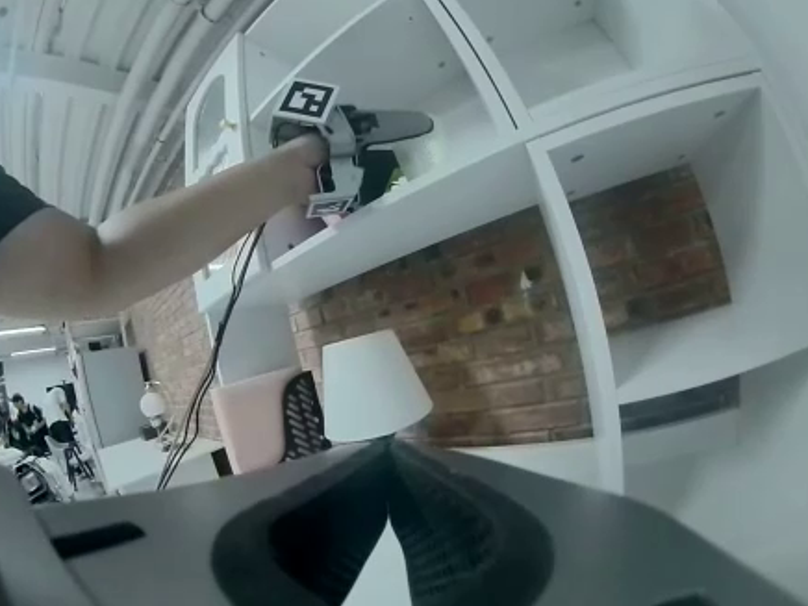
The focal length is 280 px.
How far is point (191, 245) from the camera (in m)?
0.26
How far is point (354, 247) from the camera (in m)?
0.44
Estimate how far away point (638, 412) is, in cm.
39.8
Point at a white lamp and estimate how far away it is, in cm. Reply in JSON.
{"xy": [377, 395], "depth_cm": 44.9}
